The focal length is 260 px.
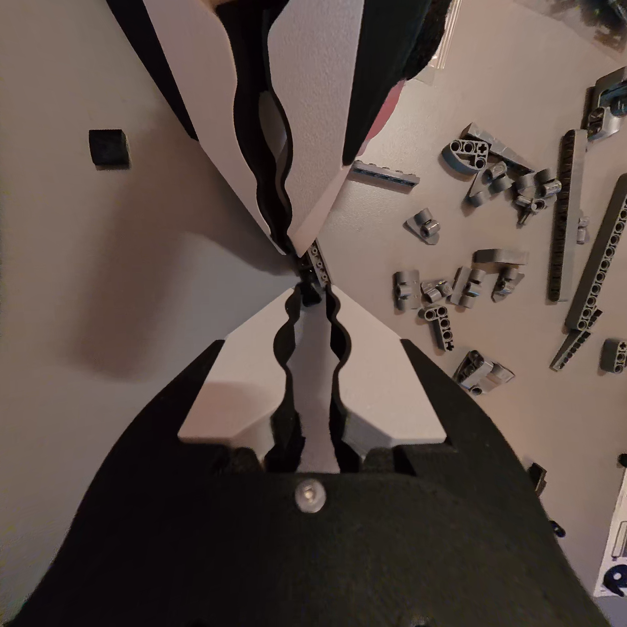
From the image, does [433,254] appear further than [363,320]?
Yes

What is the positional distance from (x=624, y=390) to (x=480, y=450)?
0.23 metres

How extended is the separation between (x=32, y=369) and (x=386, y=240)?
0.727ft

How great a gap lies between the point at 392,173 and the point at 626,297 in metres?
0.19

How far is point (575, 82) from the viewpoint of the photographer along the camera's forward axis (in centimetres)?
15.8

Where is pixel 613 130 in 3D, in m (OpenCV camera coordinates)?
(0.184, -0.112, 0.161)

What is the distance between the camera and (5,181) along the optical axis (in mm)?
139

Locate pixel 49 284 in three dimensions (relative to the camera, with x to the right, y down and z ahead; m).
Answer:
(-0.148, -0.016, 0.147)

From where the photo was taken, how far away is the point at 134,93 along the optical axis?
0.456 feet

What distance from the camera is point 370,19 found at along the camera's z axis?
0.201 feet

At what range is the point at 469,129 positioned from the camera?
149 millimetres

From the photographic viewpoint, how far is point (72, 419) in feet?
0.52

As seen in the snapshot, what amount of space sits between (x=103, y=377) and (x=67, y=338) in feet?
0.10

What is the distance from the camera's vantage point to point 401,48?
6.4cm

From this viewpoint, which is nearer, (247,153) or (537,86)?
(247,153)

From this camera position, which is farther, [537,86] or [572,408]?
[572,408]

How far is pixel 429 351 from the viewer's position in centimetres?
17.4

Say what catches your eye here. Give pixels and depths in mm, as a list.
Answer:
- grey strip (319, 266): 155 mm
